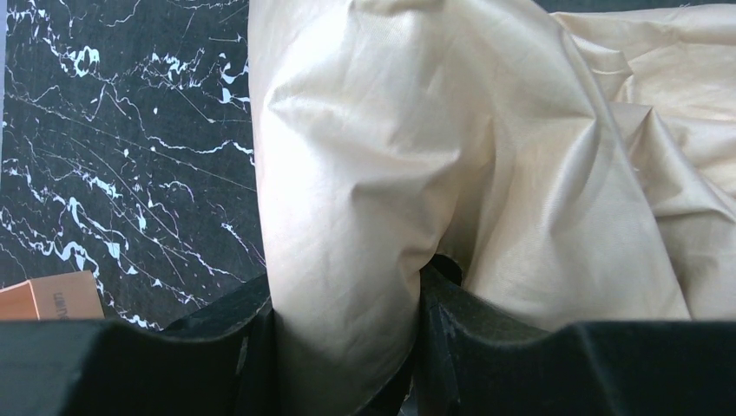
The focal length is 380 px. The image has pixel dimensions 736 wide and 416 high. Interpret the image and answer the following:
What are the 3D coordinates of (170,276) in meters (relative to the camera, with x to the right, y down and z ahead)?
(-0.134, 0.046, 0.262)

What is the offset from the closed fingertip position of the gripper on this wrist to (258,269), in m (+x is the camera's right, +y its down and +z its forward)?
(-0.058, 0.016, 0.069)

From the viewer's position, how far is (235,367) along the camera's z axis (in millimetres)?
68

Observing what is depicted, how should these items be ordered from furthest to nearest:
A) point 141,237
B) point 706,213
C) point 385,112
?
point 141,237 > point 706,213 > point 385,112

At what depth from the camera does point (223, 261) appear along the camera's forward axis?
232 millimetres

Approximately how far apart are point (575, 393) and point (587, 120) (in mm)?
81

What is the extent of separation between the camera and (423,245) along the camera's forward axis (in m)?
0.090

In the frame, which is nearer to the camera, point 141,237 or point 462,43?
point 462,43

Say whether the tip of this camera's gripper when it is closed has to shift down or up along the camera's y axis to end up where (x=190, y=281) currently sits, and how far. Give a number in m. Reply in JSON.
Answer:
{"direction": "down", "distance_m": 0.029}

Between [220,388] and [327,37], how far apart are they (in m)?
0.076

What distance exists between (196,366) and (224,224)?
0.620 feet

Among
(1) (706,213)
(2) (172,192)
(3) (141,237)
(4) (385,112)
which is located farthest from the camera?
(3) (141,237)

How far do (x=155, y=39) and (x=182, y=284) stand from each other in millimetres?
171

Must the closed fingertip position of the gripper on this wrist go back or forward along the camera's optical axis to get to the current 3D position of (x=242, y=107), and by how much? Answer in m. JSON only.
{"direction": "forward", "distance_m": 0.068}

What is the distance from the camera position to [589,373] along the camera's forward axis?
37mm

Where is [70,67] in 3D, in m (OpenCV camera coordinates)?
(-0.254, -0.126, 0.324)

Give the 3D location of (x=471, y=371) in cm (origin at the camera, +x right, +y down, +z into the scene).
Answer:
(1.9, 2.8, 6.6)

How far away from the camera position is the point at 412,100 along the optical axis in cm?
8.4

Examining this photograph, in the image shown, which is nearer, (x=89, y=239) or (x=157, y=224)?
(x=157, y=224)

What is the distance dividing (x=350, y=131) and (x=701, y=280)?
0.107 meters

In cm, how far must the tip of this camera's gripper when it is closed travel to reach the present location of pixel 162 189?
18.1

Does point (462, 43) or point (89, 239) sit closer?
point (462, 43)

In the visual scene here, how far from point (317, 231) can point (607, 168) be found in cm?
7.9

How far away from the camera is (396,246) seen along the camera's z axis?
0.274 ft

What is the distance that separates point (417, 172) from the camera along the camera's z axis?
0.271 feet

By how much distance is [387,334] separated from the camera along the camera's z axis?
0.088 meters

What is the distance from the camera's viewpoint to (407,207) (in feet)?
0.277
